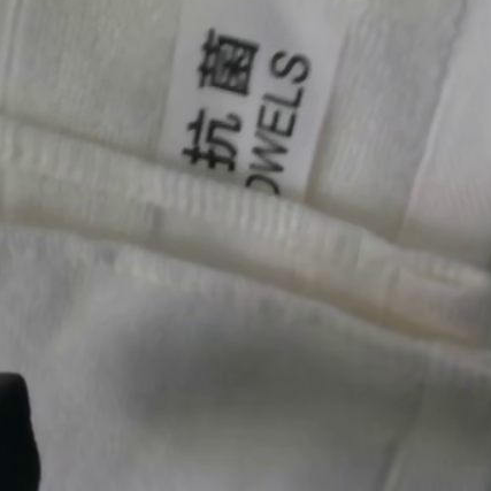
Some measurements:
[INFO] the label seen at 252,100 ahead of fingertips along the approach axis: 3 cm
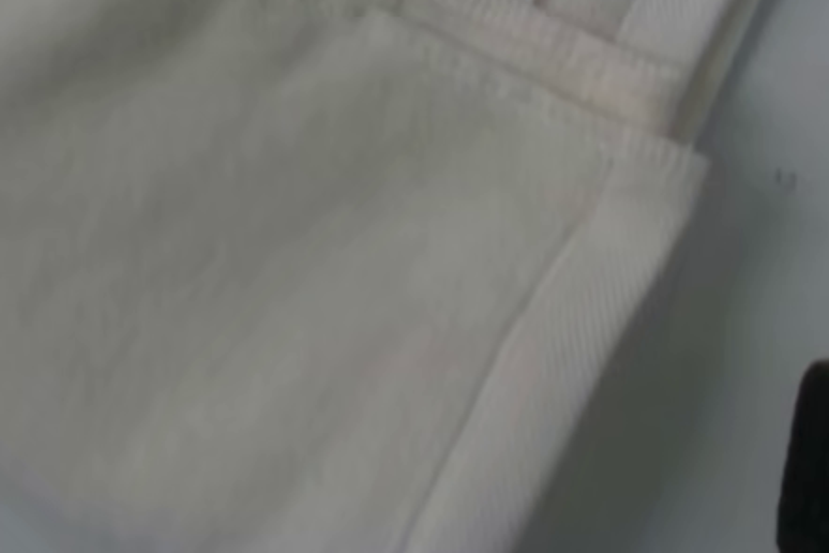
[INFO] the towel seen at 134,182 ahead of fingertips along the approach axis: 13 cm
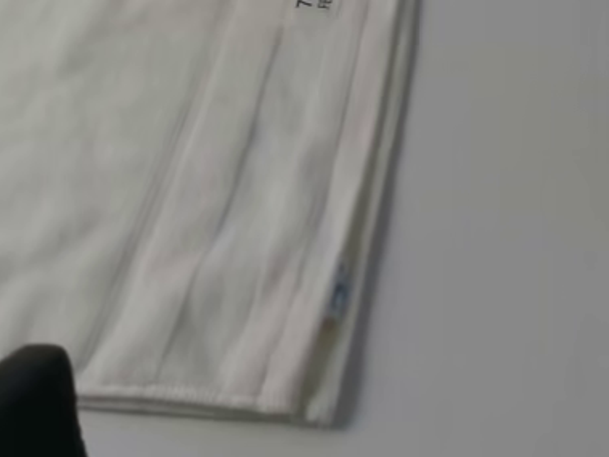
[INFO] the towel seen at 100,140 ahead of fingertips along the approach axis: 37 cm
